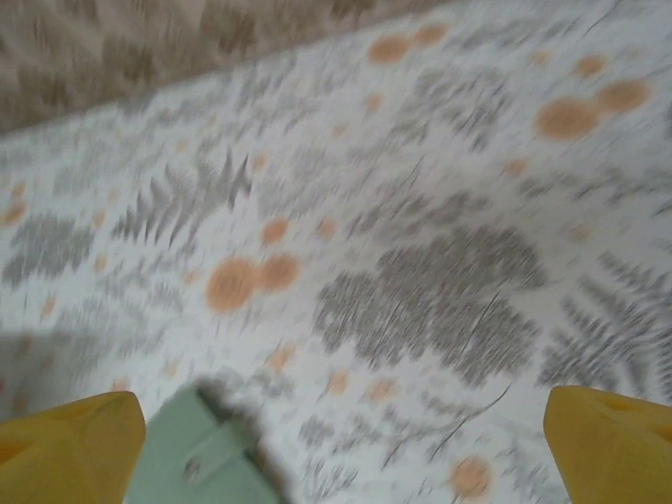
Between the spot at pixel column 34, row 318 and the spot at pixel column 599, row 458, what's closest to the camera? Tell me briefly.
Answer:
The closer one is the spot at pixel column 599, row 458.
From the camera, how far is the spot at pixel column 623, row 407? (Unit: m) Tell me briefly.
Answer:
It's 0.077 meters away.
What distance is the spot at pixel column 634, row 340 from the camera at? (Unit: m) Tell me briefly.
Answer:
I'd estimate 0.223 meters.
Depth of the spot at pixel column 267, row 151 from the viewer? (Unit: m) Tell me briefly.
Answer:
0.383 meters, roughly.
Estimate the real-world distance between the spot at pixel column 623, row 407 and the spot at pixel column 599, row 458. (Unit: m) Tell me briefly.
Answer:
Roughly 0.011 meters in a straight line.
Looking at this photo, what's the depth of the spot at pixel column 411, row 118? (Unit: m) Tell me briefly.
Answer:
Looks like 0.346 meters.
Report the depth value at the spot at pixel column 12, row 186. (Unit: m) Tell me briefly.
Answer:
The spot at pixel column 12, row 186 sits about 0.501 meters away.
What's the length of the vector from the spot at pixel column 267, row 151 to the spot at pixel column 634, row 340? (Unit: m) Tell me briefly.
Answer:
Close to 0.314 meters.
